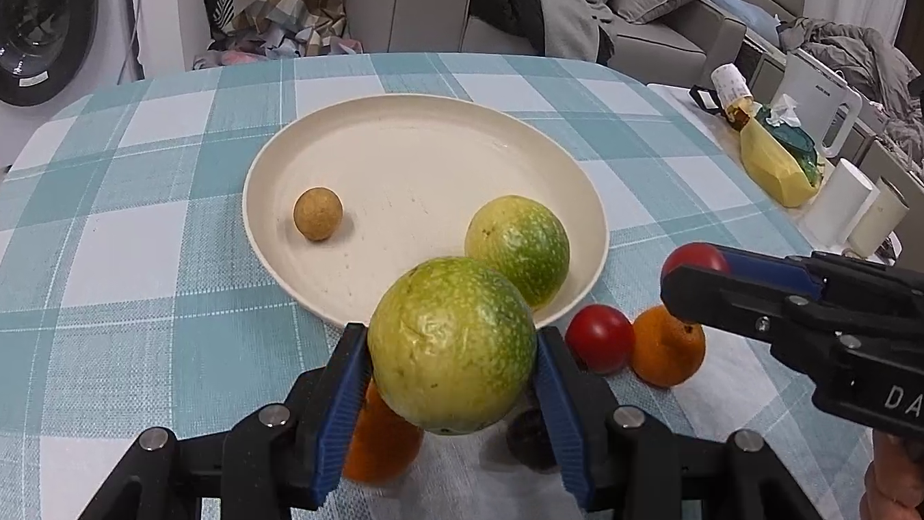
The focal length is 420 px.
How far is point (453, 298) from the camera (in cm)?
10.4
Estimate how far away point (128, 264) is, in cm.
20.4
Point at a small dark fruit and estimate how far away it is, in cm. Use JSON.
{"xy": [530, 440], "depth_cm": 15.9}
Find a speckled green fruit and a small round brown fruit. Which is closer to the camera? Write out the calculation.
Speckled green fruit: at (518, 250), depth: about 19.5 cm
Small round brown fruit: at (318, 213), depth: about 22.6 cm
Compare the depths: 19.5 < 22.6
Answer: speckled green fruit
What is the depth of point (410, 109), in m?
0.330
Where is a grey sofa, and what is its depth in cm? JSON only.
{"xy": [651, 48], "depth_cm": 127.3}
